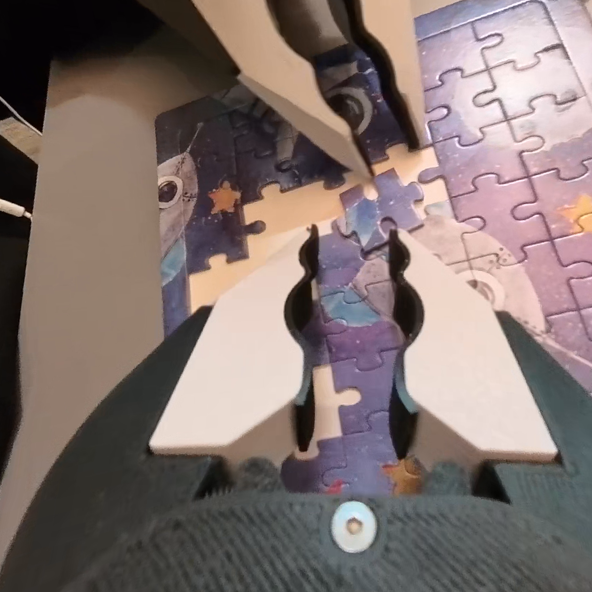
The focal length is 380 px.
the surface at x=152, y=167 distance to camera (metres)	0.211
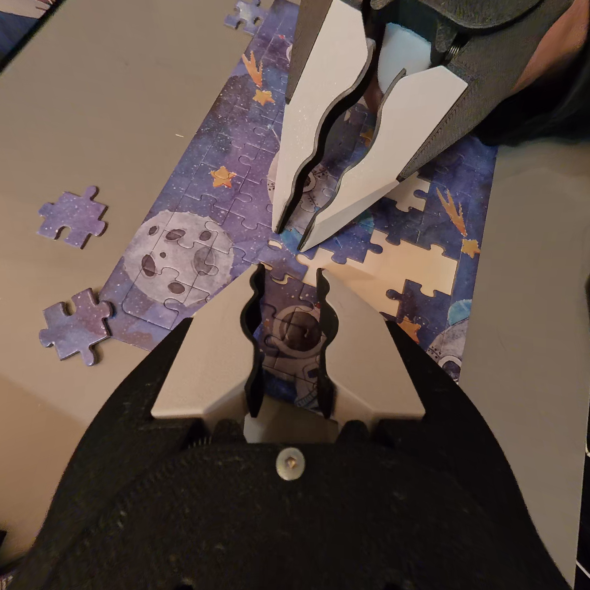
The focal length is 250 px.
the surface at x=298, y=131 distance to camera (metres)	0.122
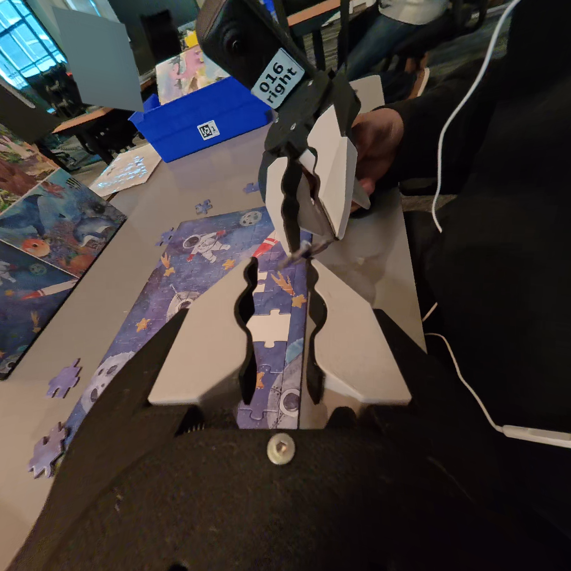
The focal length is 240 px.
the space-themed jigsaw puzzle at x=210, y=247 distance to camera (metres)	0.315
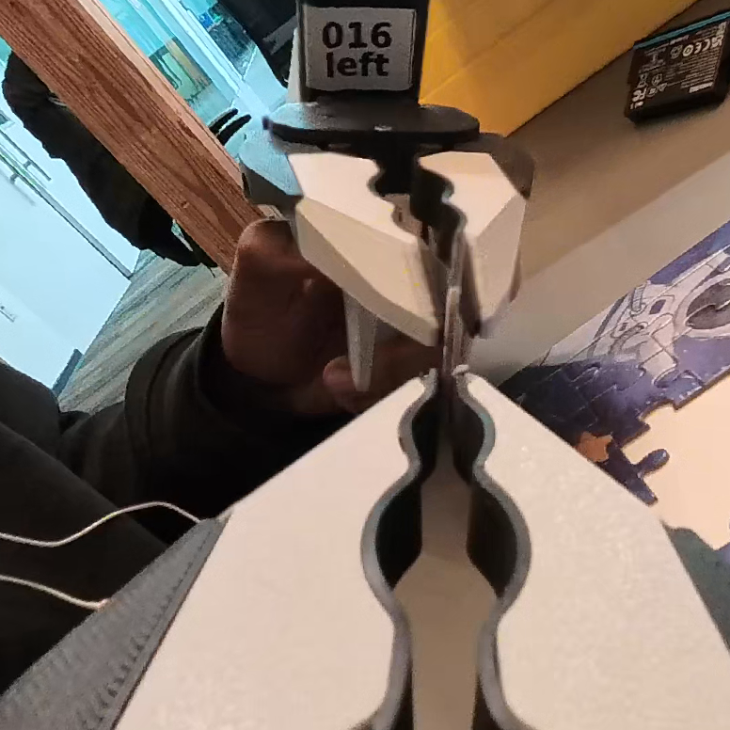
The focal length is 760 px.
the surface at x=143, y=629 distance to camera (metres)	0.080
